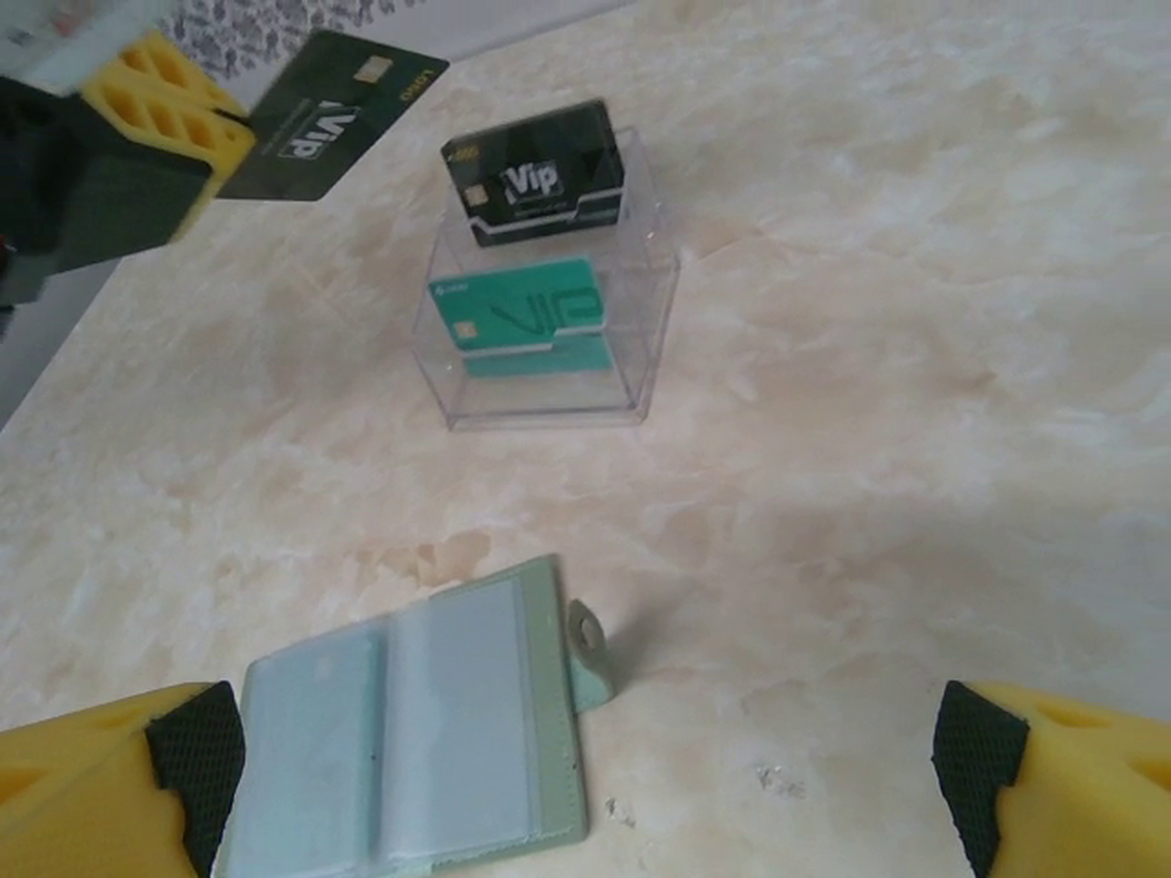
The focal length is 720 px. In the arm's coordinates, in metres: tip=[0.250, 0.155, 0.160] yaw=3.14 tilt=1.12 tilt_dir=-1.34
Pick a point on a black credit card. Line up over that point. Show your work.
Black credit card: pixel (546, 172)
Where the gripper would land: (816, 846)
Offset right in the image ≈ -0.059 m
Offset up in the image ≈ 0.273 m
Image right, in the arm's axes = (cos(yaw), sin(yaw)) = (cos(3.14), sin(3.14)) = (-1.000, 0.002)
Image up, in the arm's axes = (-sin(yaw), cos(yaw)) = (-0.002, -1.000)
Move = offset right · image right + offset up · image up = -0.059 · (-1.000, 0.002) + 0.273 · (-0.002, -1.000) = (0.058, -0.273) m
New position = tip + move = (0.250, 0.155) + (0.058, -0.273) = (0.308, -0.118) m
Distance to move = √(0.058² + (-0.273)²) = 0.279 m
Lined up to begin with (within 0.02 m)? 0.279 ≥ 0.02, so no
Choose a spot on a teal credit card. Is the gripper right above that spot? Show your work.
Teal credit card: pixel (535, 319)
Where the gripper would land: (816, 846)
Offset right in the image ≈ -0.077 m
Offset up in the image ≈ 0.210 m
Image right, in the arm's axes = (cos(yaw), sin(yaw)) = (cos(3.14), sin(3.14)) = (-1.000, 0.002)
Image up, in the arm's axes = (-sin(yaw), cos(yaw)) = (-0.002, -1.000)
Move = offset right · image right + offset up · image up = -0.077 · (-1.000, 0.002) + 0.210 · (-0.002, -1.000) = (0.077, -0.210) m
New position = tip + move = (0.250, 0.155) + (0.077, -0.210) = (0.327, -0.055) m
Distance to move = √(0.077² + (-0.210)²) = 0.224 m
Lined up (within 0.02 m)? 0.224 ≥ 0.02, so no
